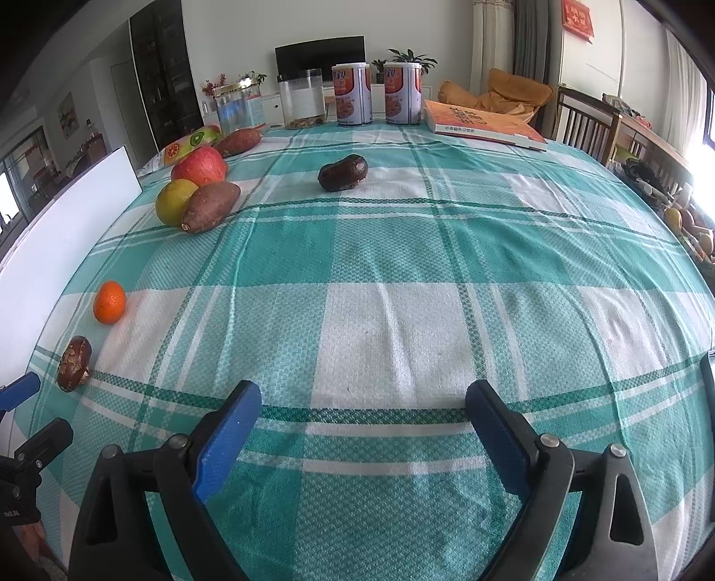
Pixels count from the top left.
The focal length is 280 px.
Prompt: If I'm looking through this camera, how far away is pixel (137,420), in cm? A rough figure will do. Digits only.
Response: 10

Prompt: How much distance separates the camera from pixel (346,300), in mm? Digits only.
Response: 151

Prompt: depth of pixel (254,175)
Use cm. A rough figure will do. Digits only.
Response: 28

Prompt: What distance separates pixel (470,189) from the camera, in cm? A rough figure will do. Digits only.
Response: 23

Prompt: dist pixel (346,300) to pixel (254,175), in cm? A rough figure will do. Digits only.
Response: 23

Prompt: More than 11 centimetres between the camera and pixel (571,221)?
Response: Yes

